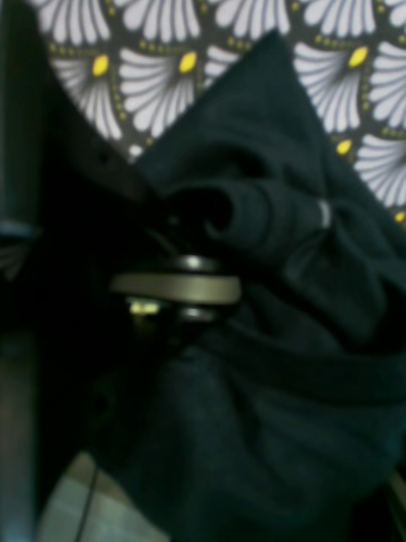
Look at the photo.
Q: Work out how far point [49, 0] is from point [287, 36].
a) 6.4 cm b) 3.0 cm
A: a
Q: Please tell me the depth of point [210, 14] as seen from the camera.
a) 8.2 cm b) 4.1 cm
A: a
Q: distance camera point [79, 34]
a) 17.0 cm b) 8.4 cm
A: b
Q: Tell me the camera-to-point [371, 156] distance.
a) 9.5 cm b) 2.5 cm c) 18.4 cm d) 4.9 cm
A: a
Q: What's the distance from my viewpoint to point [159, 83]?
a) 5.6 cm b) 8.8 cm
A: b
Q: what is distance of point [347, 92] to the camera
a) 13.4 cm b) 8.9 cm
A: b
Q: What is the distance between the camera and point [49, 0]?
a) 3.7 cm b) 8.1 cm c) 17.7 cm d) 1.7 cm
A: b
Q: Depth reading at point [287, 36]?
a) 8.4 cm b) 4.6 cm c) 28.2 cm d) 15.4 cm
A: a
